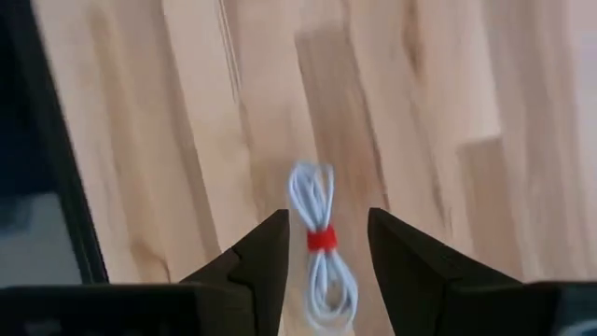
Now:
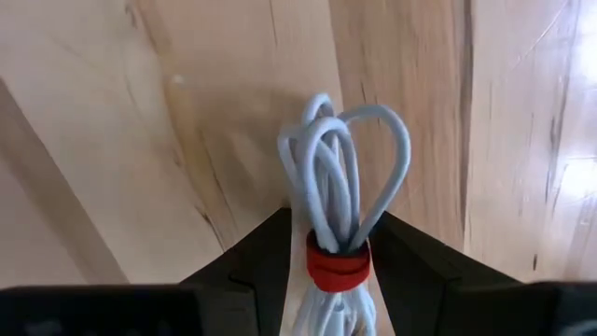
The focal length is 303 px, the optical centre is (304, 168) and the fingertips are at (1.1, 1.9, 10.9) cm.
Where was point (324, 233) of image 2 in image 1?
[307, 223]
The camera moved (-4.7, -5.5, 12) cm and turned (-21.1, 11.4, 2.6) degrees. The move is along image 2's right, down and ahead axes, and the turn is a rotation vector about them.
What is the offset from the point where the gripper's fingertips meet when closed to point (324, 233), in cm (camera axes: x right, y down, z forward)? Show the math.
Same point in image 1: (307, 223)
Lens distortion: small
Corrected for the turn = (307, 223) rotated by (21.1, -11.4, -2.6) degrees = (245, 111)
Parallax in y = 111 - 233 = -122 px
Pixels from centre = 111 - 168 = -57 px
Depth = (focal length * move down - pixels from centre * move ahead) / parallax = (303 * (-5.5) - (-57) * 12) / (-122) = (-1666.5 - (-684)) / (-122) = -982.5 / (-122) = 8.1 cm
Right of the camera = (x - centre x) * depth / focal length = (324 - 304) * 8.1 / 303 = 0.5 cm
Down from the camera = (y - centre y) * depth / focal length = (233 - 168) * 8.1 / 303 = 1.7 cm
From the fingertips = (right, down, depth) - fingertips = (0.5, 1.7, 8.1) - (1.1, 1.9, 10.9) = (-0.6, -0.2, -2.8) cm
If I closed now, would that point be between the fingertips? maybe
